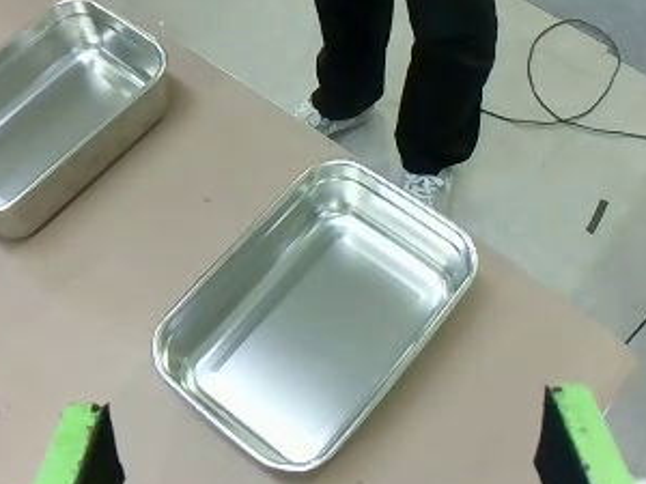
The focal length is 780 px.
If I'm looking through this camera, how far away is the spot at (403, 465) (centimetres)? Close to 46.1 cm.
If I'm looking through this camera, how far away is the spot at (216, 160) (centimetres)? Close to 56.9 cm.
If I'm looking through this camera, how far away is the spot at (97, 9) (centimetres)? Close to 57.1 cm.
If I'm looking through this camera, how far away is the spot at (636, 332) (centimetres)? Close to 144.9 cm.
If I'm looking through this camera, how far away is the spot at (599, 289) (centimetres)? Close to 149.6 cm.
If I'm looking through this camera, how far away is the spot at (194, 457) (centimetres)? Close to 46.5 cm.
